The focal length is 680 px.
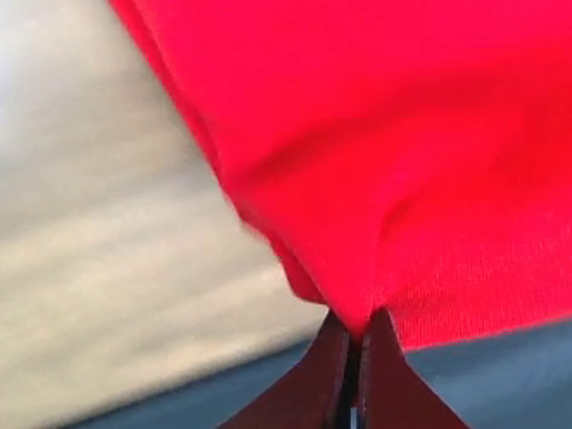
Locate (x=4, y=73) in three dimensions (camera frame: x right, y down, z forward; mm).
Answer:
(-70, -35, 182)

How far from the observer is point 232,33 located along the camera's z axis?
17.9 cm

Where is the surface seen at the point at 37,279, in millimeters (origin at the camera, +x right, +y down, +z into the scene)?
(-73, 19, 212)

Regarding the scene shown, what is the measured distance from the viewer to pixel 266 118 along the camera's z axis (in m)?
0.185

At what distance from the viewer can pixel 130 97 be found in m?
0.190

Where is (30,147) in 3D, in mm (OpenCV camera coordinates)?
(-67, -18, 192)

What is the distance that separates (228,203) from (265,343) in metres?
0.058

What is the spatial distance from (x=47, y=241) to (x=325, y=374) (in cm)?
12.9

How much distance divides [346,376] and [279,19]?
0.352 feet

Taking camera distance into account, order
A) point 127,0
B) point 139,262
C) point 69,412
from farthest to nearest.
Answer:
point 69,412
point 139,262
point 127,0

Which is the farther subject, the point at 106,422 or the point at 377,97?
the point at 106,422

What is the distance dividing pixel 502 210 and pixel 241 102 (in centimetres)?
7.4

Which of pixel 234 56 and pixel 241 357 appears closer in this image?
pixel 234 56

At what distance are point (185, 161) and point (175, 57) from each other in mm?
35

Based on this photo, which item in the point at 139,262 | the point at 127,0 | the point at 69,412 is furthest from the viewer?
the point at 69,412

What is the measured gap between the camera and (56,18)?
0.177 meters

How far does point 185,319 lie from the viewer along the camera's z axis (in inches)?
9.08

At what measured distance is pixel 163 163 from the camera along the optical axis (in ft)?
0.662

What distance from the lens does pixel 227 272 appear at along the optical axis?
0.225 meters

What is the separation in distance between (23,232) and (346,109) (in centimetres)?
9.8

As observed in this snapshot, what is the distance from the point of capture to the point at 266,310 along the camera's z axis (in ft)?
0.772

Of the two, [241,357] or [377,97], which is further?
[241,357]

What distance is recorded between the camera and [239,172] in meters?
0.187
